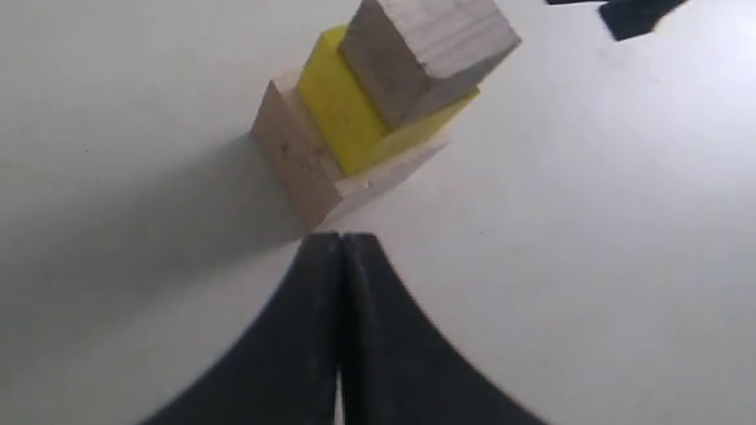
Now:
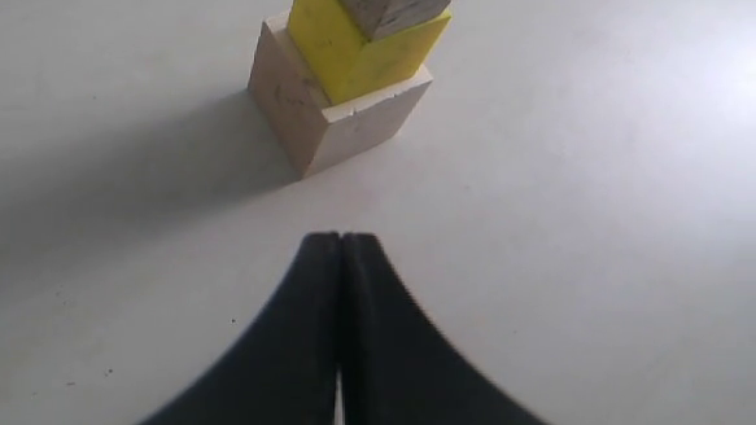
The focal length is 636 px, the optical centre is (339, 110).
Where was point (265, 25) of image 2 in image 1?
[272, 83]
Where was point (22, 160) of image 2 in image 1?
[12, 224]
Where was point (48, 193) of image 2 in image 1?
[42, 262]
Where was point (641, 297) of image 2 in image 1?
[655, 347]
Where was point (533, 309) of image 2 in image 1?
[547, 366]
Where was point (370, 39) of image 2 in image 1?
[391, 130]
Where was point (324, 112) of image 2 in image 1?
[337, 184]
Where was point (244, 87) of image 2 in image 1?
[247, 130]
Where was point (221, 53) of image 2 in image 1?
[222, 91]
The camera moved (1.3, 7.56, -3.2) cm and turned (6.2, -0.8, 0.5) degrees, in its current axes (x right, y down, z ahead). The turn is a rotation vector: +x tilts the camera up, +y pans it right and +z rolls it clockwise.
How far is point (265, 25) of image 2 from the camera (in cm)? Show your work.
In image 1: (272, 83)
Lens distortion: small
With the camera's turn undone = (272, 83) rotated by (-6.2, 0.8, -0.5) degrees = (281, 152)
Disparity in y = 152 − 25 = 127 px
Pixels from centre = 152 − 110 = 42 px
Depth = (focal length × move down − pixels from centre × move ahead) ÷ disparity = (636 × 7.56 − 42 × (-3.2)) ÷ 127 = (4808.16 − (-134.4)) ÷ 127 = 4942.56 ÷ 127 = 38.9 cm
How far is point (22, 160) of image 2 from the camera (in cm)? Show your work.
In image 1: (12, 224)
Lens distortion: small
With the camera's turn undone = (12, 224) rotated by (-6.2, 0.8, -0.5) degrees = (16, 299)
Disparity in y = 299 − 160 = 139 px
Pixels from centre = 299 − 110 = 189 px
Depth = (focal length × move down − pixels from centre × move ahead) ÷ disparity = (636 × 7.56 − 189 × (-3.2)) ÷ 139 = (4808.16 − (-604.8)) ÷ 139 = 5412.96 ÷ 139 = 38.9 cm
